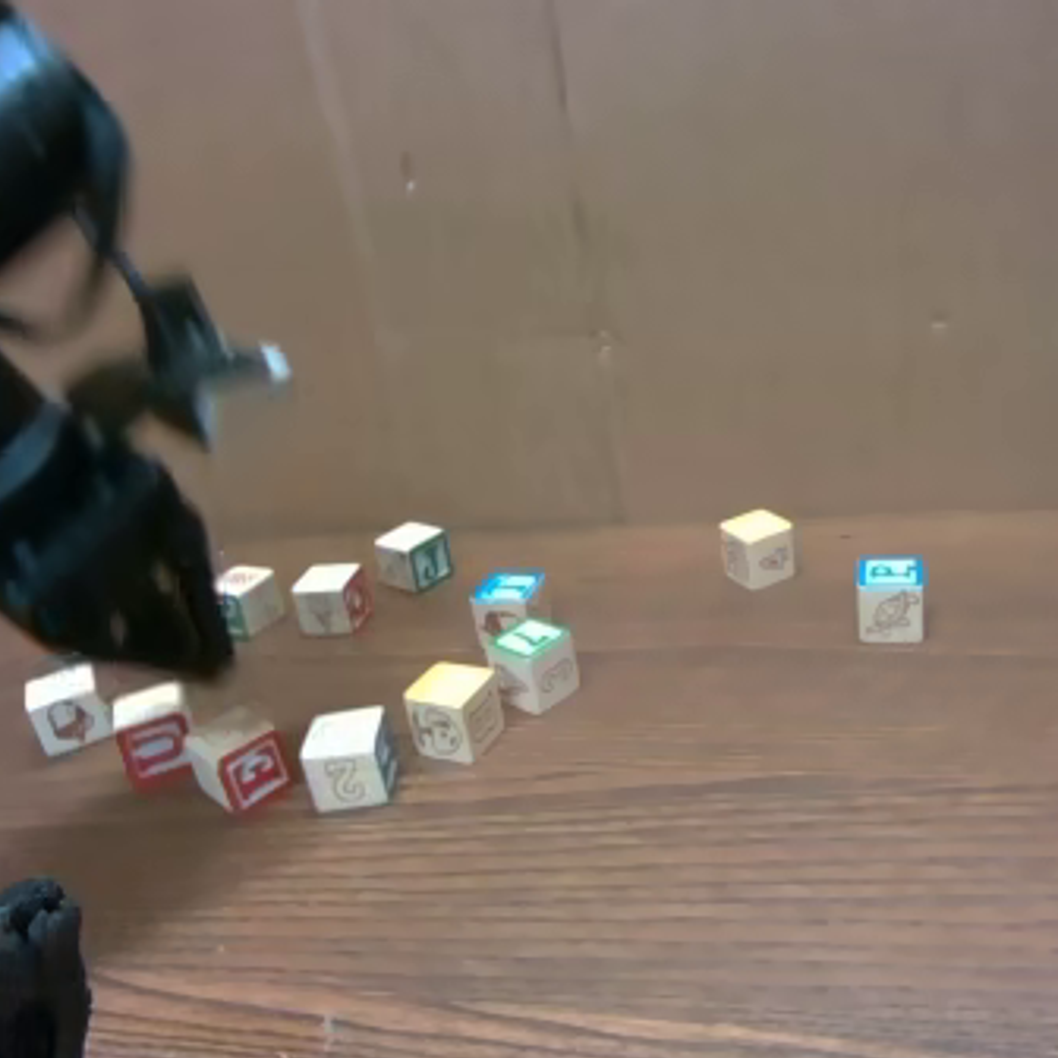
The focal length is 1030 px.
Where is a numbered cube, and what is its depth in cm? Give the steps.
Location: (351, 754)
Endpoints: (339, 712), (358, 808)
Apparent size = sqrt((358 - 339)^2 + (808 - 712)^2) = 98 px
True size ≈ 4.0 cm
Depth = focal length * true size / apparent size = 1030 * 4.0 / 98 = 42.0 cm
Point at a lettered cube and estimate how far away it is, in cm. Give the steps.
Location: (889, 577)
Endpoints: (891, 558), (891, 640)
Apparent size = 640 - 558 = 82 px
True size ≈ 3.8 cm
Depth = focal length * true size / apparent size = 1030 * 3.8 / 82 = 47.7 cm
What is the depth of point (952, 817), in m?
0.372
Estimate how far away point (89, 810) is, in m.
0.446
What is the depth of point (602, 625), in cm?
53.7
